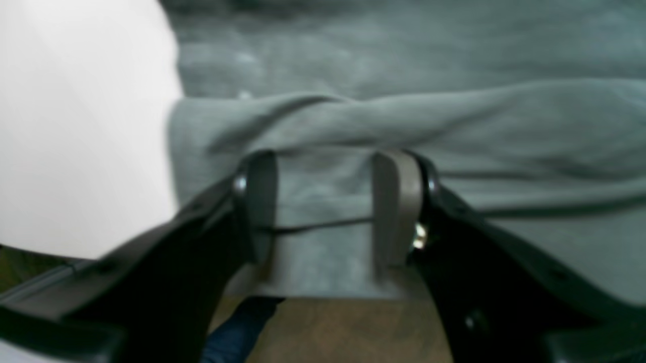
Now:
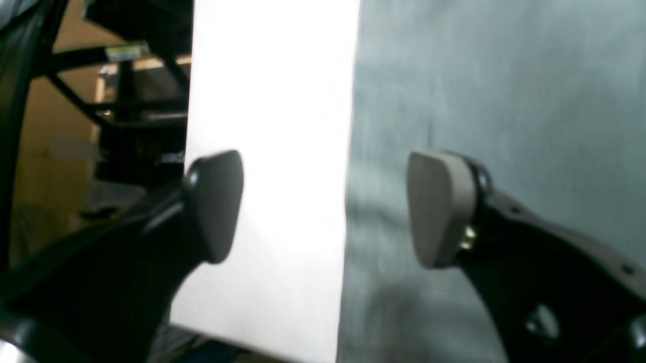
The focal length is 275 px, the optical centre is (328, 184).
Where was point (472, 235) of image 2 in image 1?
on the gripper
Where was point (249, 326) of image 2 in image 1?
[92, 227]
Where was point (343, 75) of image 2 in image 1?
out of view
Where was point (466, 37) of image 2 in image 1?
out of view
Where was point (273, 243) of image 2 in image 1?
[104, 84]
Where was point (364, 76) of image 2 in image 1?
out of view
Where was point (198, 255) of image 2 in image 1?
on the gripper
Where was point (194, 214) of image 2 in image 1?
on the gripper
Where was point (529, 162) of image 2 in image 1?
out of view
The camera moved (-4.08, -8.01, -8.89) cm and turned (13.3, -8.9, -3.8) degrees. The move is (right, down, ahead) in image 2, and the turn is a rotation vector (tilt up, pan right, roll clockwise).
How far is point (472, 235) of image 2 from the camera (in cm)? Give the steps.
Match in image 1: it moves with the camera, so can't triangulate
Estimated depth ≈ 7.2 cm
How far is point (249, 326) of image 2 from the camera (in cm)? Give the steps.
Match in image 1: (92, 227)
Lens distortion: small
Without the rotation = (92, 227) rotated by (-13.3, 8.9, 3.8) degrees = (144, 273)
Parallax in x = 144 - 249 = -105 px
Pixels from centre = 144 - 328 = -184 px
Depth = (focal length * move right - pixels from centre * move ahead) / parallax = (275 * (-4.08) - (-184) * (-8.89)) / (-105) = (-1122 - 1635.76) / (-105) = -2757.76 / (-105) = 26.3 cm
